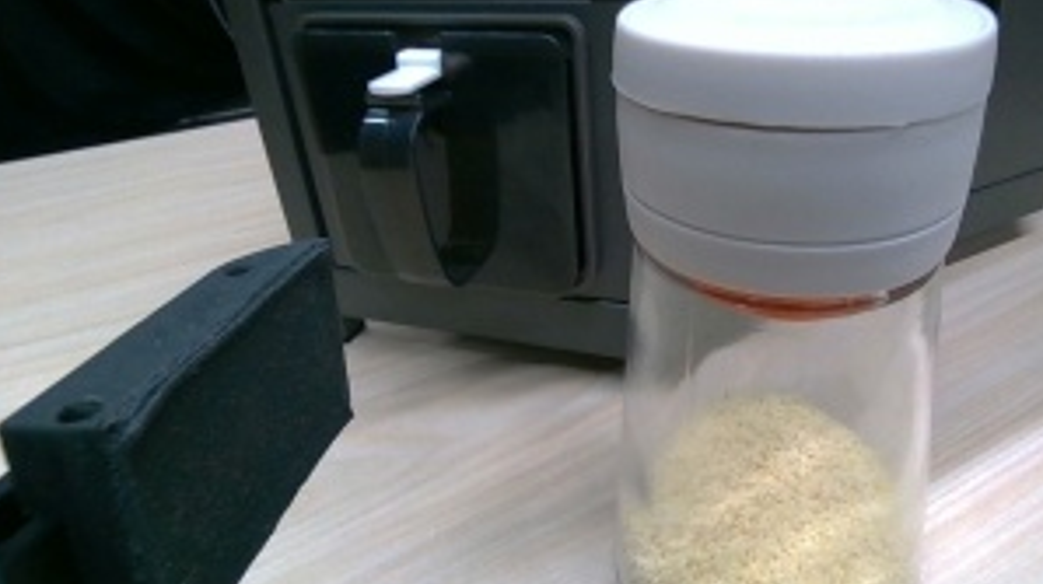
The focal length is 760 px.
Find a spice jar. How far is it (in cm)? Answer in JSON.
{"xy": [803, 82], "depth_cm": 6.5}
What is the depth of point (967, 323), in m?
0.182
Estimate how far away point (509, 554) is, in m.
0.126
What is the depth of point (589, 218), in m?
0.143
